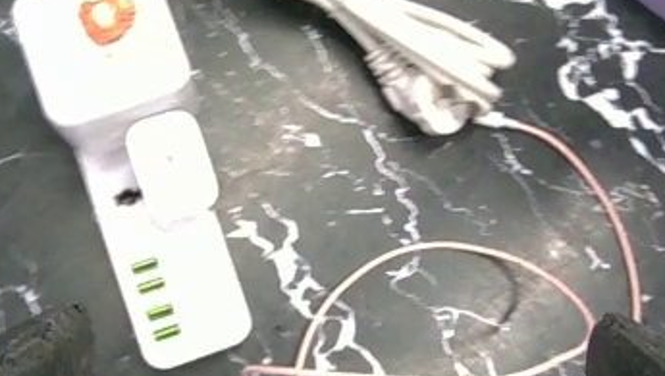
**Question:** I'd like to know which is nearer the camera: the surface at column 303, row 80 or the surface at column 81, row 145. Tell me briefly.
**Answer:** The surface at column 81, row 145, I think.

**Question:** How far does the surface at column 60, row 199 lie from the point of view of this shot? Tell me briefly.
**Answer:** Close to 399 mm.

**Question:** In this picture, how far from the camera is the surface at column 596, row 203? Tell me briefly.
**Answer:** That's 446 mm.

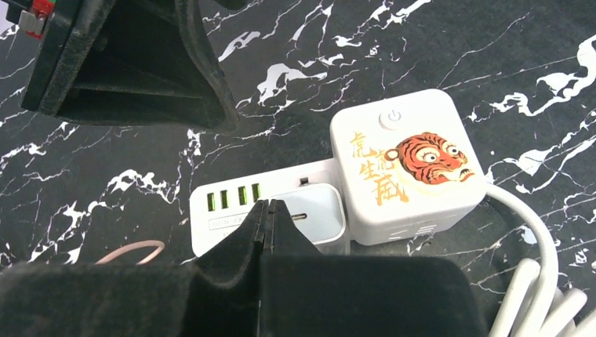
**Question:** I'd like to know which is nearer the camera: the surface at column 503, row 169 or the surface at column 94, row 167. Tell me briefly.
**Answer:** The surface at column 503, row 169, I think.

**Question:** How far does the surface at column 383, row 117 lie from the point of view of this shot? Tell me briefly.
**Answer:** Close to 151 mm.

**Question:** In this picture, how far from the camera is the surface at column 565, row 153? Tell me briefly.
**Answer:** That's 221 mm.

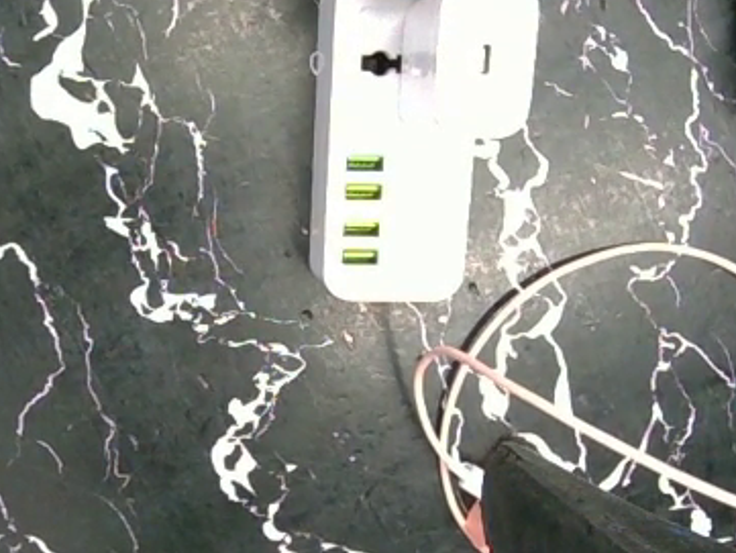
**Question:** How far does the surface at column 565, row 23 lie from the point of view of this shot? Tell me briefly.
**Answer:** Close to 334 mm.

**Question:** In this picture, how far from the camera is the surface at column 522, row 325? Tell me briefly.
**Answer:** That's 353 mm.

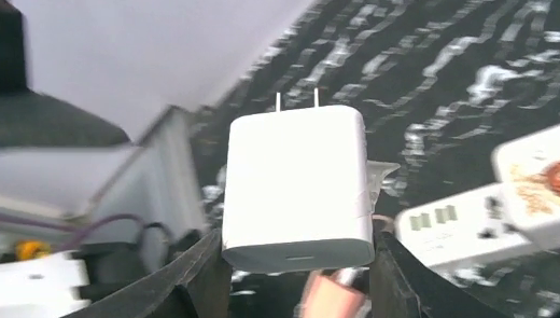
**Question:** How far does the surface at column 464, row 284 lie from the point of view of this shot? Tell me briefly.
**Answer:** Close to 348 mm.

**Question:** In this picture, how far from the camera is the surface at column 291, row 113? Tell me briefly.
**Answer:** That's 143 mm.

